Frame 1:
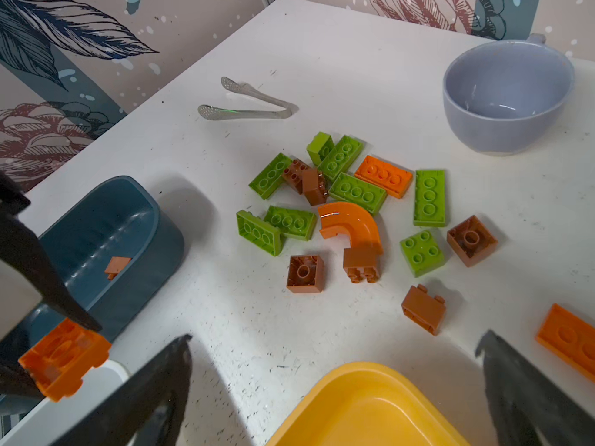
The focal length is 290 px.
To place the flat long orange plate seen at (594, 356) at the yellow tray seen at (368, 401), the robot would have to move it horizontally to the left in the image.
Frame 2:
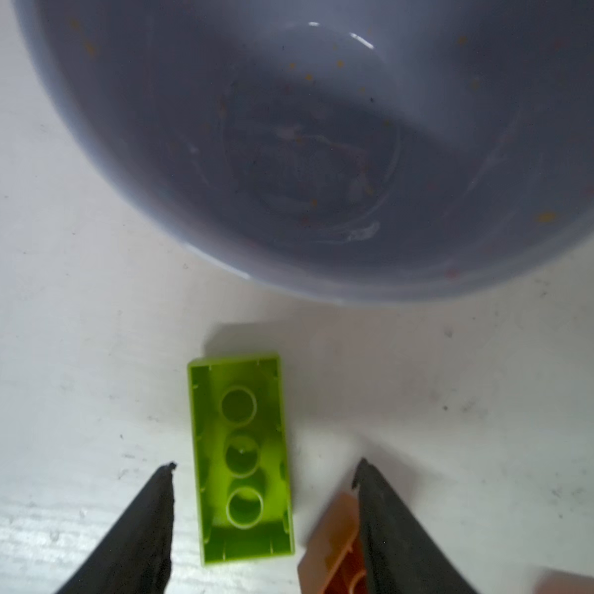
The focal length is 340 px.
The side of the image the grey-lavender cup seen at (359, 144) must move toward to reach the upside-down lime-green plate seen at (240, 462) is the left.
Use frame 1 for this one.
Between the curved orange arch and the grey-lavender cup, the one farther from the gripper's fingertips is the grey-lavender cup.
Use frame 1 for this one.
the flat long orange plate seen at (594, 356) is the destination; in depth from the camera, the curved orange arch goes closer
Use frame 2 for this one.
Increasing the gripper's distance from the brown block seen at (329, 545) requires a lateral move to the left.
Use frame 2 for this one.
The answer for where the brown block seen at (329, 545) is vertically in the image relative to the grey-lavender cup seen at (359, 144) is down.
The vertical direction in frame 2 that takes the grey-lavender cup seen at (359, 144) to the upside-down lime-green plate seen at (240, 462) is down.
